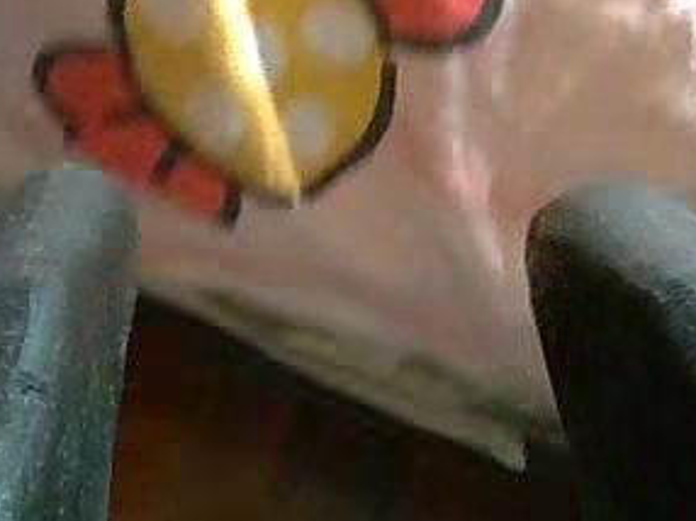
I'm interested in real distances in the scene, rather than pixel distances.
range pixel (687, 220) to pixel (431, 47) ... 141 millimetres
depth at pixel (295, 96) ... 228 millimetres
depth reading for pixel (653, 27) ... 213 millimetres
